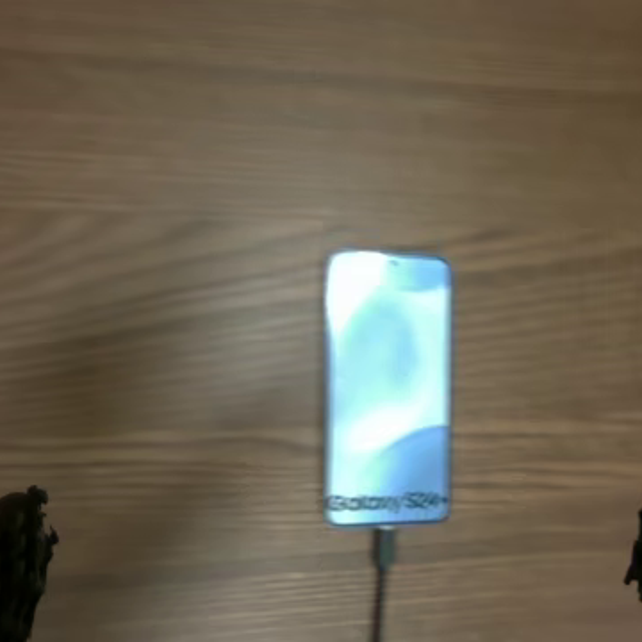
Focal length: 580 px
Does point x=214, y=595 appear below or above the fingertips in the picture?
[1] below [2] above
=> [1]
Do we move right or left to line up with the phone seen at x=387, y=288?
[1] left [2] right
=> [2]
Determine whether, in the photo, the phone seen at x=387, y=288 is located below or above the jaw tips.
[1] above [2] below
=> [1]
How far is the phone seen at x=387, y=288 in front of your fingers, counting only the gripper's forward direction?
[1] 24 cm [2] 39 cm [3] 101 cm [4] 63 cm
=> [1]
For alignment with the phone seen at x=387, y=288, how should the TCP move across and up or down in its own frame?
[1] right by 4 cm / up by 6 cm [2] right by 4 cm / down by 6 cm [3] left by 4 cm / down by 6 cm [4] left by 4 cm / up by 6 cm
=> [2]
